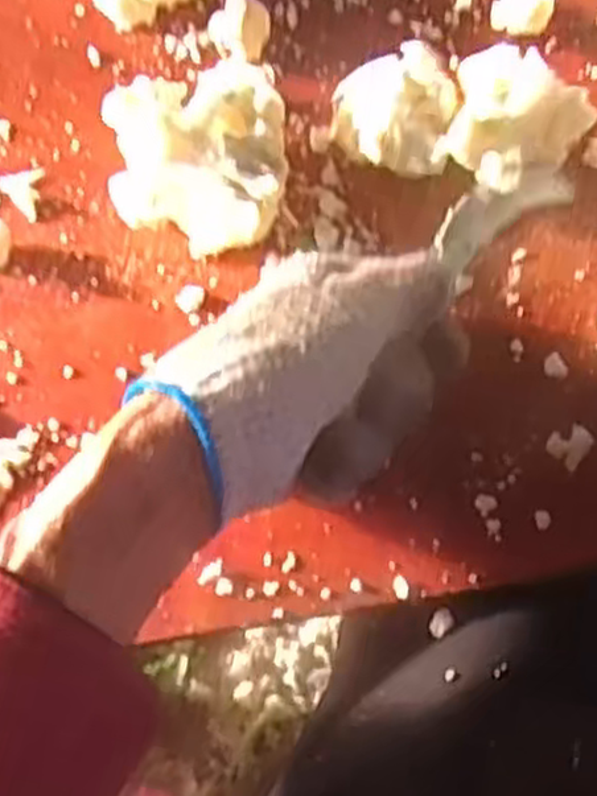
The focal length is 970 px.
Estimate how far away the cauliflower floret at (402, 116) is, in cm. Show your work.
Edge pixels: (412, 40), (412, 177)
True size ≈ 6.0 cm
Apparent size = 177 − 40 = 137 px
Distance from the camera = focal length × true size / apparent size = 970 × 6.0 / 137 = 42.5 cm
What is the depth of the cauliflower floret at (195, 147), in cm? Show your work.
Edge pixels: (220, 60), (219, 255)
True size ≈ 8.3 cm
Apparent size = √((220 − 219)² + (255 − 60)²) = 195 px
Distance from the camera = focal length × true size / apparent size = 970 × 8.3 / 195 = 41.3 cm
